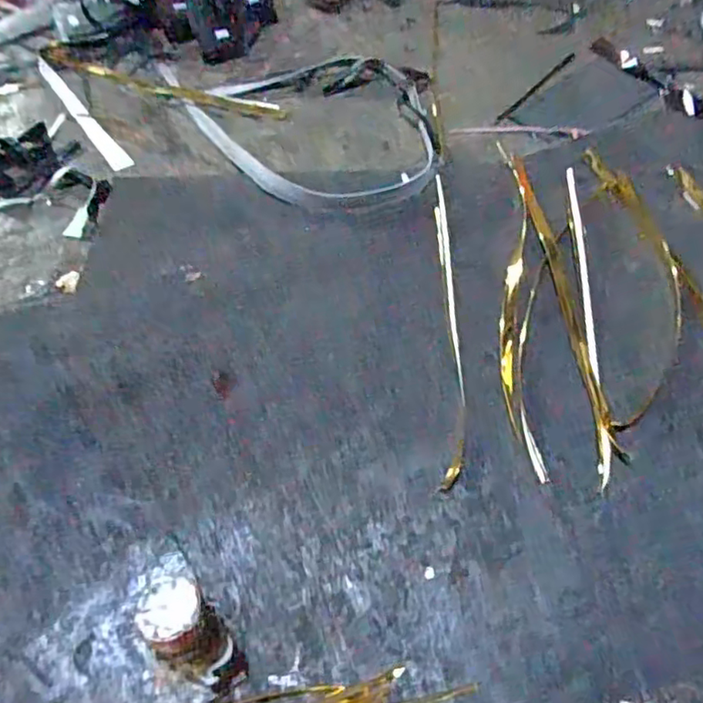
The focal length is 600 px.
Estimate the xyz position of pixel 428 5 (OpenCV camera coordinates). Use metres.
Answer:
(0.155, -0.693, 1.202)

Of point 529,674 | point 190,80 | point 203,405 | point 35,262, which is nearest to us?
point 529,674

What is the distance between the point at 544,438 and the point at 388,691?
0.31 metres

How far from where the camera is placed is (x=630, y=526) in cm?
63.7

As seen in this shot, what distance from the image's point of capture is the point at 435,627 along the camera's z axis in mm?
592

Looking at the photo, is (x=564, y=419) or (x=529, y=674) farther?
(x=564, y=419)

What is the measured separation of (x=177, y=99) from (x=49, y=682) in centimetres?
89.5

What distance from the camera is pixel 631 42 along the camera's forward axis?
1.11 m

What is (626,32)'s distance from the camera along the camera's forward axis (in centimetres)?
112.7

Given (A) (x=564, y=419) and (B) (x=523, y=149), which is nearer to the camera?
(A) (x=564, y=419)

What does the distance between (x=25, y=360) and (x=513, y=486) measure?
599 millimetres

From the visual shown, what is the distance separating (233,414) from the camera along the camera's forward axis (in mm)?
720

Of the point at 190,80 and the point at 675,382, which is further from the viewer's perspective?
the point at 190,80

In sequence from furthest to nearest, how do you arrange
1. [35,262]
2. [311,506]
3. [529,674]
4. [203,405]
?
[35,262]
[203,405]
[311,506]
[529,674]

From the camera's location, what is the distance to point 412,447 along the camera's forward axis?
67.9cm

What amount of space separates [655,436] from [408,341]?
0.30m

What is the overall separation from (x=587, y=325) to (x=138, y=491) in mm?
565

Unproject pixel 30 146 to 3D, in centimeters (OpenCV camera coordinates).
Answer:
(-50.2, -32.1, 93.7)

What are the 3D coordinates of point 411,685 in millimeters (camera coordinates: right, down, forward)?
(56, 316, 567)

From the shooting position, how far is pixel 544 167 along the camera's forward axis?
0.87 metres

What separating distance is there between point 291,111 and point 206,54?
23.1 cm

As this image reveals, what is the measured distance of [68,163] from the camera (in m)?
0.93

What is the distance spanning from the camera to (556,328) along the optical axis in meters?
0.74
